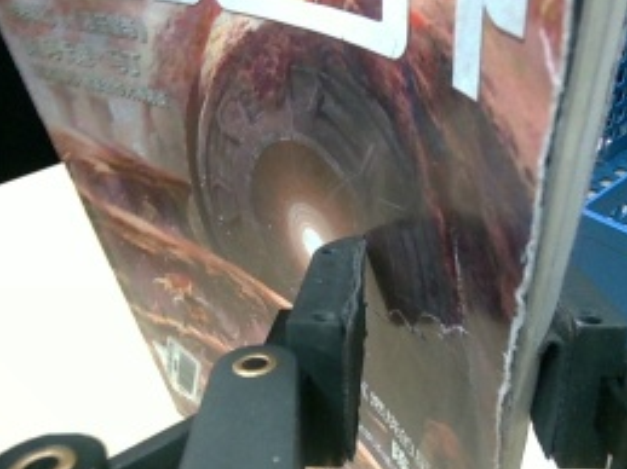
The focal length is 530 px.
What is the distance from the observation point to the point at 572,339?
7.0cm

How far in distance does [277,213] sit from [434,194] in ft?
0.12

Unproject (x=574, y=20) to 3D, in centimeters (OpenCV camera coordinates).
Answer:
(3.0, -2.5, 5.7)

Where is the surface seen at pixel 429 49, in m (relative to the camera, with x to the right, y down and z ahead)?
(0.018, -0.028, 0.078)

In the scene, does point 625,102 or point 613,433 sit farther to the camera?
point 625,102

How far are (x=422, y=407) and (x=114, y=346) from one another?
0.26m

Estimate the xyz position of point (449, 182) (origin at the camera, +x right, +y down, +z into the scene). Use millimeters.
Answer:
(22, -9, 84)

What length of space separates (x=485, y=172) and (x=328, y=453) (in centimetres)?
4.7

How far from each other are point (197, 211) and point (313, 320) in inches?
3.69

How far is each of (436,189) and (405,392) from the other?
0.05 m

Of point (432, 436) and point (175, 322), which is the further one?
point (175, 322)

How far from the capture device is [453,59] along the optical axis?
7.5 centimetres

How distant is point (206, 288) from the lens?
0.588ft

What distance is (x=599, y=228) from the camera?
216 millimetres

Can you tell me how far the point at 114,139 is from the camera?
0.575ft

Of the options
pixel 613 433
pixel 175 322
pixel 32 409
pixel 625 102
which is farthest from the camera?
pixel 625 102

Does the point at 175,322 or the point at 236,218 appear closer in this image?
the point at 236,218

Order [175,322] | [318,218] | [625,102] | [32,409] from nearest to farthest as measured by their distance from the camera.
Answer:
[318,218]
[175,322]
[32,409]
[625,102]

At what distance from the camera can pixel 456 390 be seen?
0.10 m

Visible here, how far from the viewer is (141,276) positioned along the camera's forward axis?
0.21 meters

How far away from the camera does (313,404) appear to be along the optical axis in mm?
71

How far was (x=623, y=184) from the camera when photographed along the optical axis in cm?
25.4
